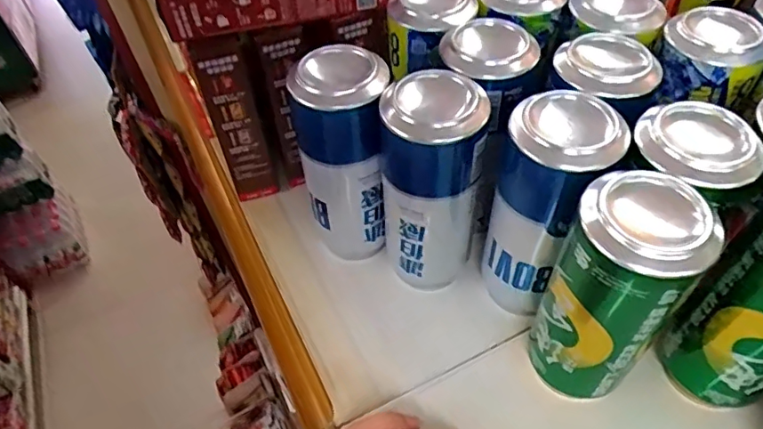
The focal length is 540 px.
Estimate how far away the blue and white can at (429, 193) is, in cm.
37.3
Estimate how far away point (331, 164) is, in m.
0.37
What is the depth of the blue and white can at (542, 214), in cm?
34.2
